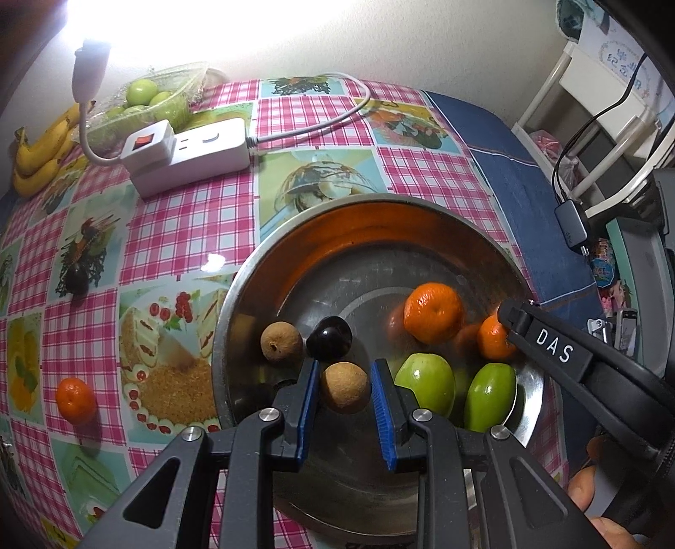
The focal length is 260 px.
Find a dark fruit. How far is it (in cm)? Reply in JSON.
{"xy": [329, 342], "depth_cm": 14.4}
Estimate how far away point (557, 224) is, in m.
0.27
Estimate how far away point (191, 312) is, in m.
0.15
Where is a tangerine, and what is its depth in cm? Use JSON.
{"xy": [434, 309], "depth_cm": 14.9}
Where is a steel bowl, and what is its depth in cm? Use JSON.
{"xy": [350, 258], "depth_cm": 18.3}
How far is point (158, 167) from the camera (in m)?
0.16
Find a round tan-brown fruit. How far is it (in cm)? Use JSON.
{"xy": [345, 387], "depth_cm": 11.0}
